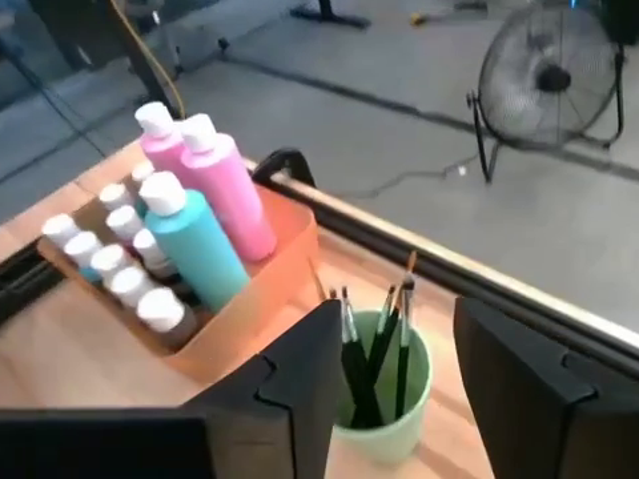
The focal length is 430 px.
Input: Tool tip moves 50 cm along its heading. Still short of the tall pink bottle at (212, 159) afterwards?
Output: No
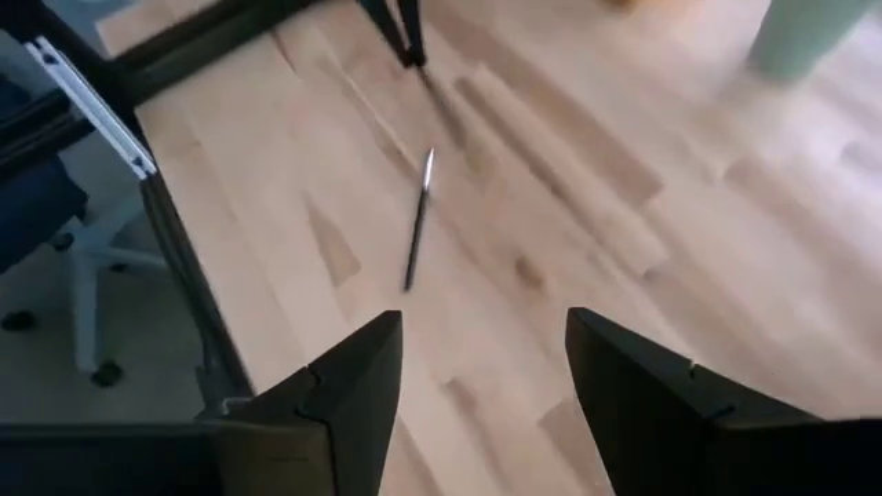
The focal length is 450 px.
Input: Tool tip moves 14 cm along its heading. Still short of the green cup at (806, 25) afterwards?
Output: Yes
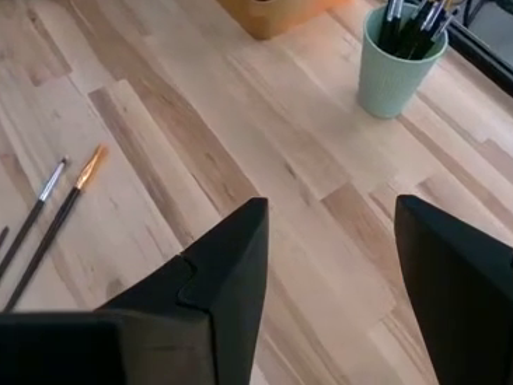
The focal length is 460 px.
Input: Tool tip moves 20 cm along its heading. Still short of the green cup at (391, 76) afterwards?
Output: Yes
